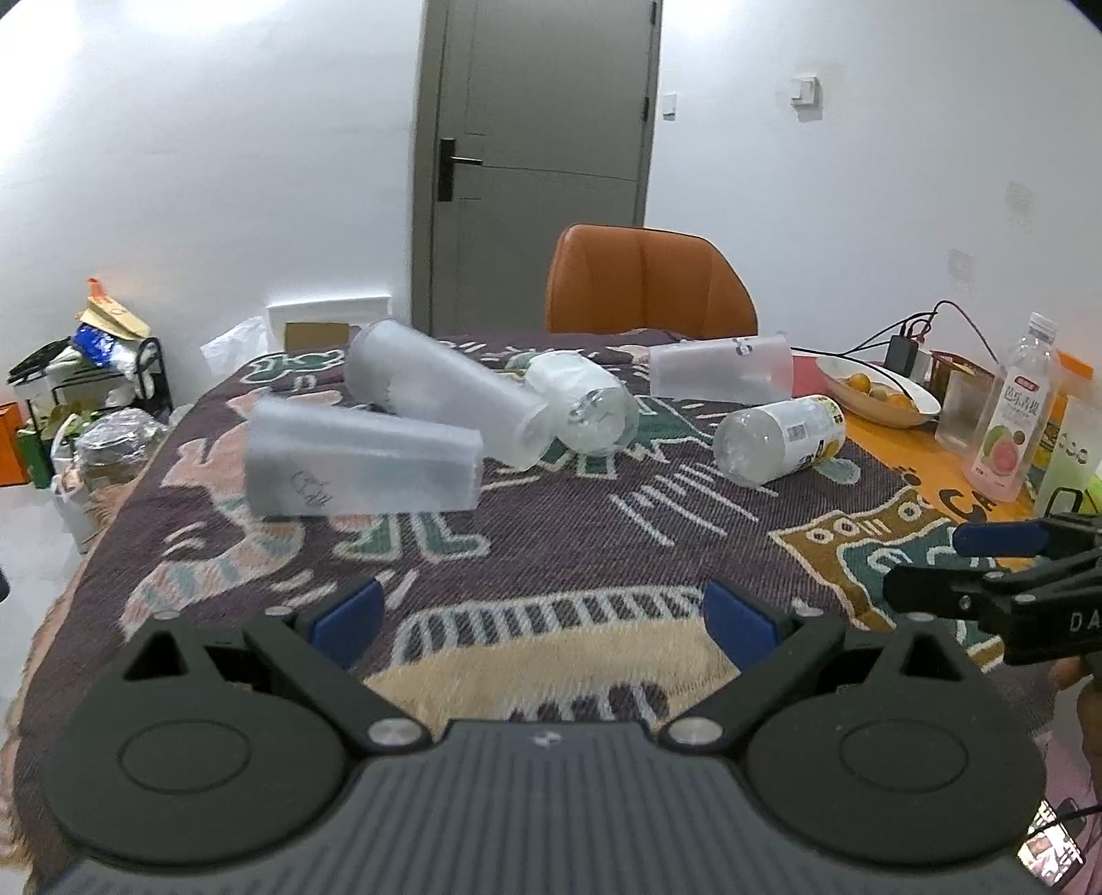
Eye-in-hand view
Prompt: Panning which way, right or left, would be a mistake if you want the frosted cup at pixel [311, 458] centred in the shot?
Response: right

Prompt: If this photo were flipped left-to-right, would the labelled bottle at pixel [759, 445] appear to the left or right of the frosted cup?
Response: left

